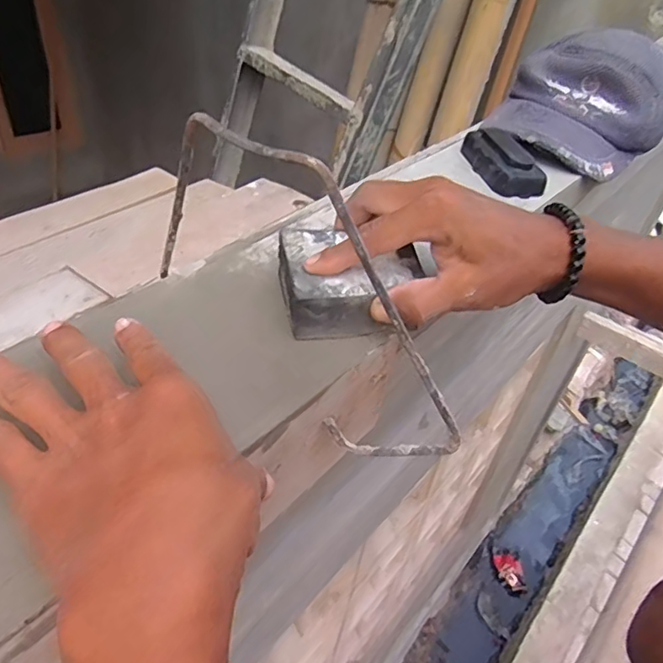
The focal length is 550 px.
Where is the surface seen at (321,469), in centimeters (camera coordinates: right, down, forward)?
(-0.6, 8.7, 35.1)

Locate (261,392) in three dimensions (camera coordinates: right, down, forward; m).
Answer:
(-0.038, 0.033, 0.300)

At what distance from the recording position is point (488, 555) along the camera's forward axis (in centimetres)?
249.8

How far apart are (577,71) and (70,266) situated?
753 millimetres

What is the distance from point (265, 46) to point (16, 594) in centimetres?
134.9

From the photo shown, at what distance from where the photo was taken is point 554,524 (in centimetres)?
262.3

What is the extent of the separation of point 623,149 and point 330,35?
126.1cm

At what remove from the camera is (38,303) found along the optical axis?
31.66 inches

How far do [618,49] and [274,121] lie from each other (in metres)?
1.372

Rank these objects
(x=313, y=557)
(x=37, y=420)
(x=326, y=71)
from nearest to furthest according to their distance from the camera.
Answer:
1. (x=37, y=420)
2. (x=313, y=557)
3. (x=326, y=71)

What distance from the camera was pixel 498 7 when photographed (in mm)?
1100

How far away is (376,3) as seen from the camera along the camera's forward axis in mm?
1274

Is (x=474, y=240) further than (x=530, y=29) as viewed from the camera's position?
No

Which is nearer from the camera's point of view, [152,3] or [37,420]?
[37,420]

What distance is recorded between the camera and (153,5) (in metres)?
2.190

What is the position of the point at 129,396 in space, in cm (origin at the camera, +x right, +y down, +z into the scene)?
(-8.3, 2.7, 22.9)

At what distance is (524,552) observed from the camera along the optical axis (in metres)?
2.490

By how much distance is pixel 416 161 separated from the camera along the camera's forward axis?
21.30 inches

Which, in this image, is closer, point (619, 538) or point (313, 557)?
point (313, 557)

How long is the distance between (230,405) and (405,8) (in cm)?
88.1

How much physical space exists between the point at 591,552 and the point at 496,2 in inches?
80.98

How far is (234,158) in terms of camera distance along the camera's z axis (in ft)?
4.661

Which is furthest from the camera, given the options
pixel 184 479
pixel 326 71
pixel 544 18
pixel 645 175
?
pixel 326 71
